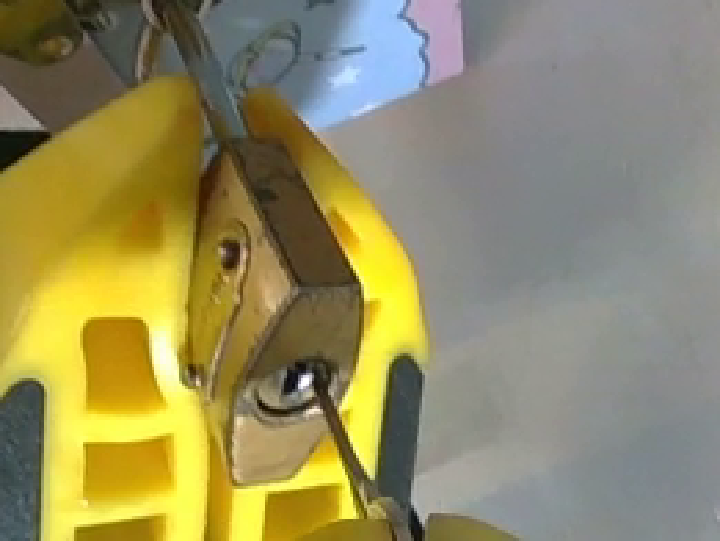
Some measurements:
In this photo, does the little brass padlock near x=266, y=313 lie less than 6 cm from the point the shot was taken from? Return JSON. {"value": false}
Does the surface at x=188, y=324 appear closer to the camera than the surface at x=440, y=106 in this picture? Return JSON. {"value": true}
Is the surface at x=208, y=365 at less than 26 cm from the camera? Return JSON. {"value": true}
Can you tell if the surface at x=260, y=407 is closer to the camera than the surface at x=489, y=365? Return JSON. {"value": true}
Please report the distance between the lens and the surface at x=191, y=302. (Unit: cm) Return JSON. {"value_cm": 12.4}
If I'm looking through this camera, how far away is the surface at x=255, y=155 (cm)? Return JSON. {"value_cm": 11.8}
